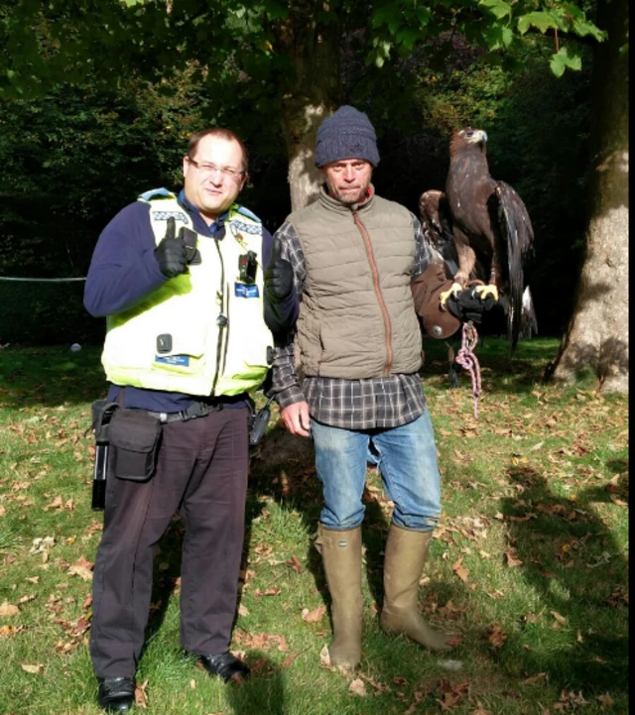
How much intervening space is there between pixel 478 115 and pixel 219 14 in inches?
538

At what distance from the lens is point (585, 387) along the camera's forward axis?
28.2 ft

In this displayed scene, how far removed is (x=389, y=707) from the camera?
10.3 ft

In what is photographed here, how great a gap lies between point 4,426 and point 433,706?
568 centimetres

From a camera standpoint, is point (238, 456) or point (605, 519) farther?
point (605, 519)

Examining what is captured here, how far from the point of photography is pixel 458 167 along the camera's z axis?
373cm

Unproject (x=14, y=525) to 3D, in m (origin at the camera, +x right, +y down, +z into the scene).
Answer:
(-1.98, 1.09, 5.00)

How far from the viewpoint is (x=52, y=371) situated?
38.2ft

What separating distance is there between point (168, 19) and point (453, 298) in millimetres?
4770

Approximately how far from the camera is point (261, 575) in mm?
4289

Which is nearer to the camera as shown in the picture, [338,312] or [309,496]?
[338,312]

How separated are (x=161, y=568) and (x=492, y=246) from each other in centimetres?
253

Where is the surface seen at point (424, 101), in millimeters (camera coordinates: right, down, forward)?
(2374, -5697, 17047)

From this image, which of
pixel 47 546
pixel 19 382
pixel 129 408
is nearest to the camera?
pixel 129 408

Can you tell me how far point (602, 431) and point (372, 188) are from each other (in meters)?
4.88

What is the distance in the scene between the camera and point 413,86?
7754 millimetres

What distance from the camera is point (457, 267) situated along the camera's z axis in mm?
3877

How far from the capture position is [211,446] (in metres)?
3.07

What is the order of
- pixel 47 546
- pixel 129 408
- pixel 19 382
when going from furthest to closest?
pixel 19 382, pixel 47 546, pixel 129 408

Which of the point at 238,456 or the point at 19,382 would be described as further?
the point at 19,382

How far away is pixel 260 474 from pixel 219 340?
9.16 feet

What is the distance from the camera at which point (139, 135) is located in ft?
53.7

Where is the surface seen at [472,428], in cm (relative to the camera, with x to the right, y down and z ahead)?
(151, 70, 746)
